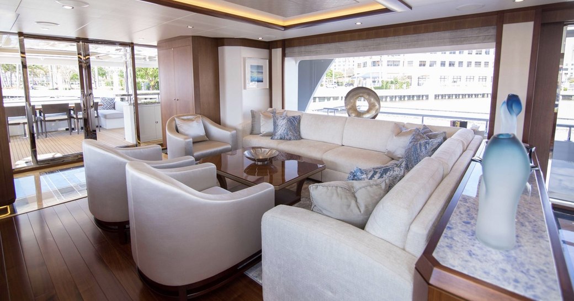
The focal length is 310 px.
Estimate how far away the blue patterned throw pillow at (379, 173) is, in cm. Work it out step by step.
Opposite edges: (346, 179), (405, 169)
Physical span: about 36.7 cm
Apparent span = sqrt((405 - 346)^2 + (179 - 169)^2) = 60 px
Distance = focal length * physical span / apparent span = 310 * 36.7 / 60 = 189.6 cm
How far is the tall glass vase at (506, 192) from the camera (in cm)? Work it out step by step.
Opposite edges: (508, 133), (499, 249)
Physical span: about 39.7 cm
Apparent span = sqrt((508 - 499)^2 + (249 - 133)^2) = 116 px
Distance = focal length * physical span / apparent span = 310 * 39.7 / 116 = 106.1 cm
